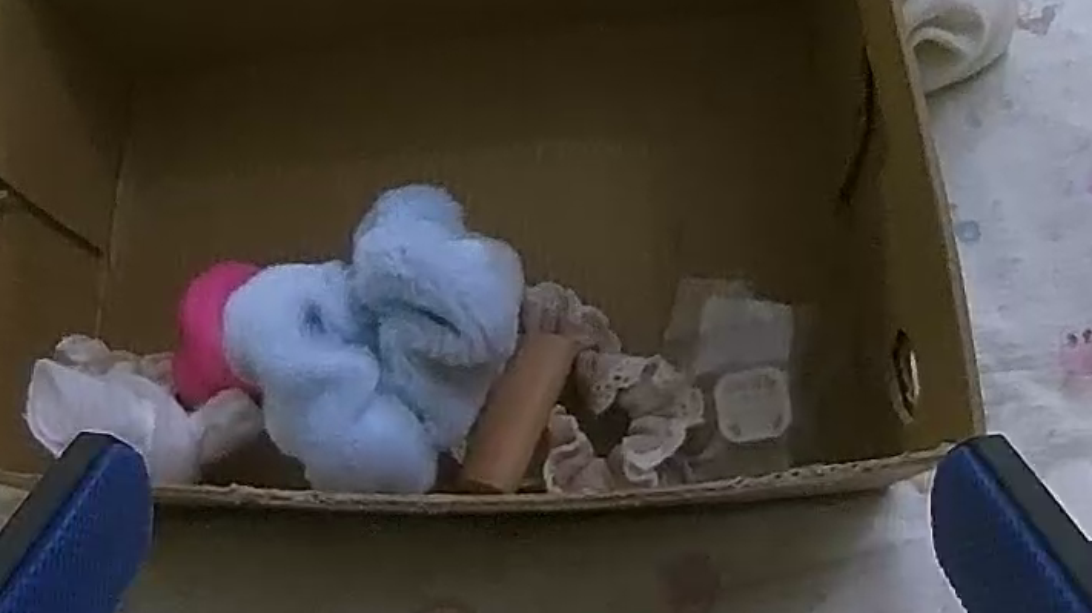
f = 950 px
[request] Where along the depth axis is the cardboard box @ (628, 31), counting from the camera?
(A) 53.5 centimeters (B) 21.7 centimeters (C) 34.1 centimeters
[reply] (C)
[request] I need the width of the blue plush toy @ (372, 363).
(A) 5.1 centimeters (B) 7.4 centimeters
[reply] (B)
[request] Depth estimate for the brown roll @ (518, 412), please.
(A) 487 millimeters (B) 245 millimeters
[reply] (B)
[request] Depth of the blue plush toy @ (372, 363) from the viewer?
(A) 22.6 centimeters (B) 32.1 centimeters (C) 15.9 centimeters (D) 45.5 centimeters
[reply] (A)
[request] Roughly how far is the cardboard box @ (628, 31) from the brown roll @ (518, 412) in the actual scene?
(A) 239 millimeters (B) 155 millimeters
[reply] (B)
